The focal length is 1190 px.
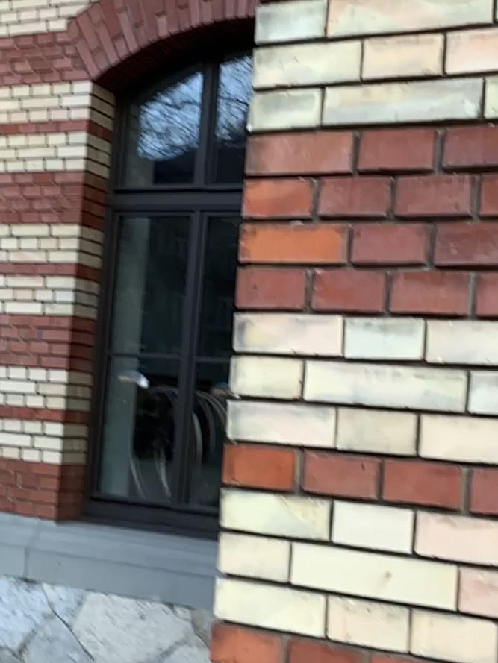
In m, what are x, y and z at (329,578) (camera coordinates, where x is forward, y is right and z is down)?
(1.78, 0.12, 0.37)

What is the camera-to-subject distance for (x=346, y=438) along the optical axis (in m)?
1.78

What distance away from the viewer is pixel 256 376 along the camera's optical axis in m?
1.85

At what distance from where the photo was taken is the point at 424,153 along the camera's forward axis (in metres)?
1.78

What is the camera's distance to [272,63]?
1.89 meters

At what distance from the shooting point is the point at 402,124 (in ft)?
5.89

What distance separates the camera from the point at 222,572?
188 cm

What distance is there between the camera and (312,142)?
1.85 metres

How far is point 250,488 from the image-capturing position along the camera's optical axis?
1.85 metres

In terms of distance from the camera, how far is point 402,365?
1760 millimetres
